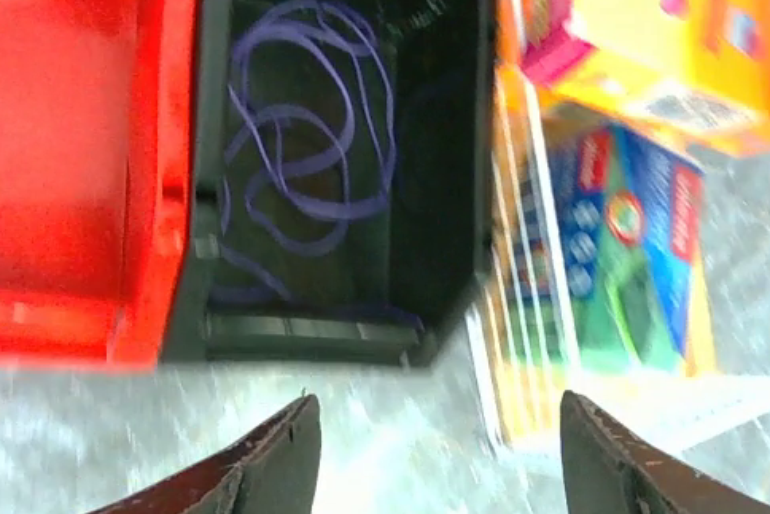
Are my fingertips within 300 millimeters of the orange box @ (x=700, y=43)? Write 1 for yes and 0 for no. 1
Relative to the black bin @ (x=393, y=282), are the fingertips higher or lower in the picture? lower
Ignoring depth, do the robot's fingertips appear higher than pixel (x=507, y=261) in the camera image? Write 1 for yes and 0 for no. 0
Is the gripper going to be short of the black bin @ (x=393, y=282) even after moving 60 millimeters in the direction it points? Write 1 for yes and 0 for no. 1
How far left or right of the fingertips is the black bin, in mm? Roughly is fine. left by 23 millimeters
